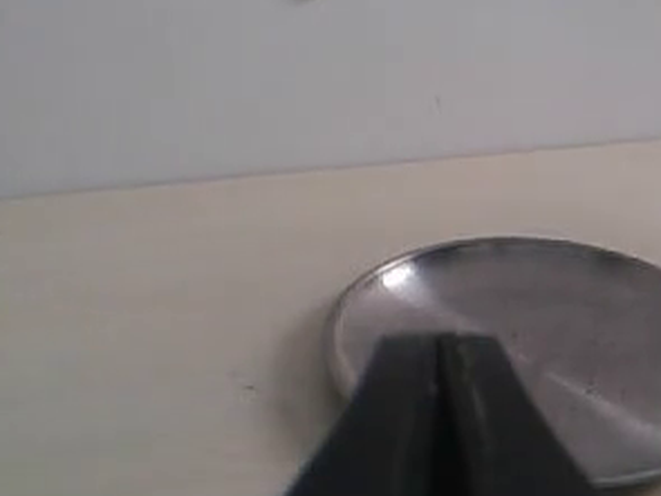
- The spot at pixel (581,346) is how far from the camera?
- About 0.532 metres.
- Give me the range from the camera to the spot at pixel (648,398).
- About 0.493 metres.
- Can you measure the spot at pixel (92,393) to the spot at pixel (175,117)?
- About 0.231 metres.
